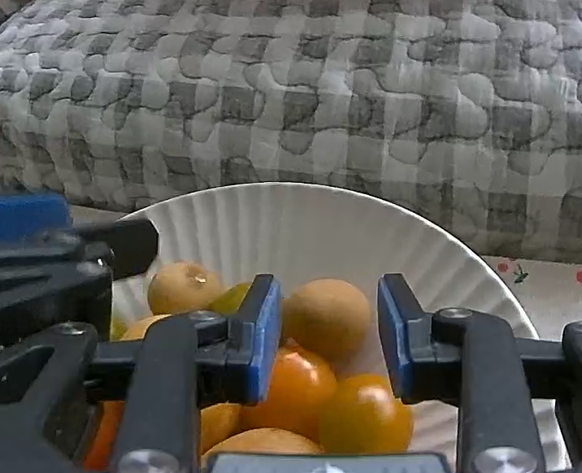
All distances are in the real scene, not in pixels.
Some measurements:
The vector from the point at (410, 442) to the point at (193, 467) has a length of 13.5 centimetres.
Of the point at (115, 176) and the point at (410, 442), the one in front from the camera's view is the point at (410, 442).
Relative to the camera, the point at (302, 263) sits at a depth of 23.1 centimetres.
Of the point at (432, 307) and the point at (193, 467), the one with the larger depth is the point at (432, 307).
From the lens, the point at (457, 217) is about 24.3 centimetres away.
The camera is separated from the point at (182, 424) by 7.0 centimetres.
